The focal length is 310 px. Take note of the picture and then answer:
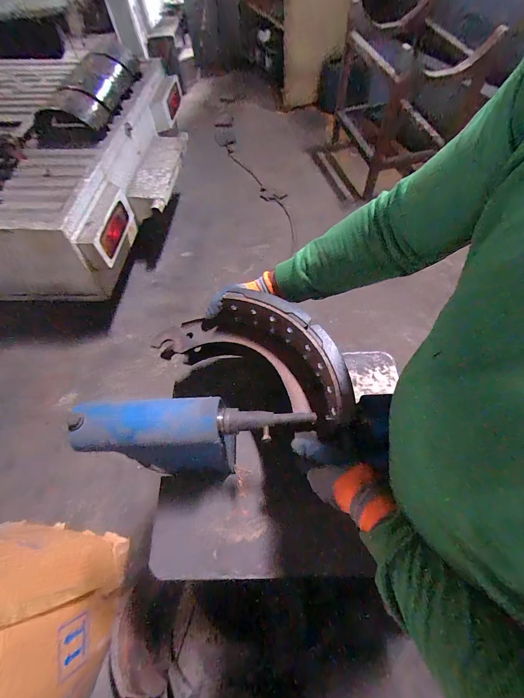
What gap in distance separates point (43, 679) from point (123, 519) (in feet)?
1.71

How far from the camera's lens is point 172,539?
530mm

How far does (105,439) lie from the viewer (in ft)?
1.41

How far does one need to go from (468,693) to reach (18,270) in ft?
5.54

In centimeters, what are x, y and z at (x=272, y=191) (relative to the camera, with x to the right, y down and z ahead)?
(7.4, -107.6, 210.1)

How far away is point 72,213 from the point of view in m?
1.19

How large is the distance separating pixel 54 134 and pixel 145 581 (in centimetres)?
187.5

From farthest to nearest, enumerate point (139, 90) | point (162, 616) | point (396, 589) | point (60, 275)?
1. point (139, 90)
2. point (60, 275)
3. point (162, 616)
4. point (396, 589)

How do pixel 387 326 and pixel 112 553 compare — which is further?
pixel 387 326

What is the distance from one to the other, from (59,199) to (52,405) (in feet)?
3.25

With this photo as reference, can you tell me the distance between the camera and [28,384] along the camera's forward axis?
1.54 m

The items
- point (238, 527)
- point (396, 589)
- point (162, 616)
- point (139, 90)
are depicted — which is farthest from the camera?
point (139, 90)

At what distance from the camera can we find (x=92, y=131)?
1397mm

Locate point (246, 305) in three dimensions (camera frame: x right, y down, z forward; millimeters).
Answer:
(-25, -72, 511)

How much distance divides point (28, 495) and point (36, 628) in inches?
35.71

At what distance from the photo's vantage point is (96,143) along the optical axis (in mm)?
1406

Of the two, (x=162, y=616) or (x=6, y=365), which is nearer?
(x=162, y=616)

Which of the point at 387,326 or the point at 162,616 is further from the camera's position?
the point at 387,326

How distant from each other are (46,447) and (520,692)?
1.83 m

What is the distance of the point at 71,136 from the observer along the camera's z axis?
1407 millimetres

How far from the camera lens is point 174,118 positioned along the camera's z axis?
1.76m

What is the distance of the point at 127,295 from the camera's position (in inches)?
64.84

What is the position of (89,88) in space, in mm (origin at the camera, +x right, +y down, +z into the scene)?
(-749, -1130, 1336)
